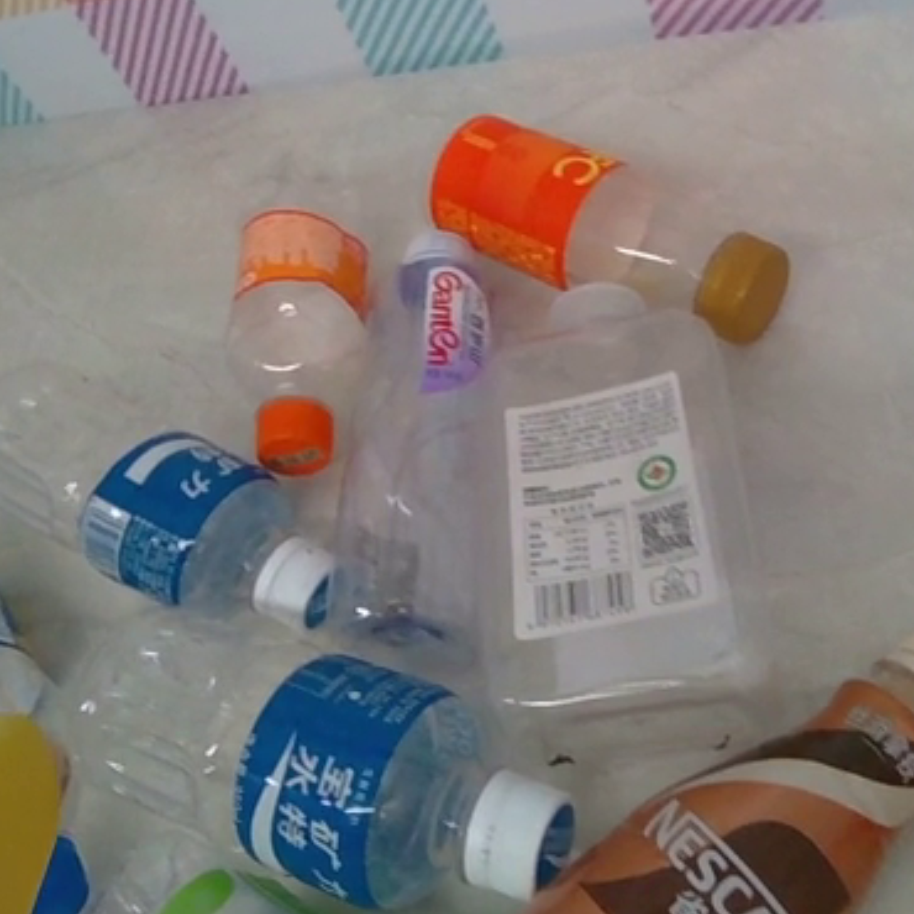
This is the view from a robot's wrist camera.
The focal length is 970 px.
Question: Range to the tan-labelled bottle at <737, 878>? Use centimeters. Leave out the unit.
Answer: 22.3

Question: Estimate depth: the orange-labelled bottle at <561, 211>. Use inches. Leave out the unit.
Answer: 14.9

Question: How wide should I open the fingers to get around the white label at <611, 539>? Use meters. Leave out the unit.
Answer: 0.059

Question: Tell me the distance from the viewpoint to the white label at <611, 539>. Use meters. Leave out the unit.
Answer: 0.293

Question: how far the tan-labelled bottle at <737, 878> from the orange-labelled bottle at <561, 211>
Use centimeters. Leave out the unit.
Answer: 24.3

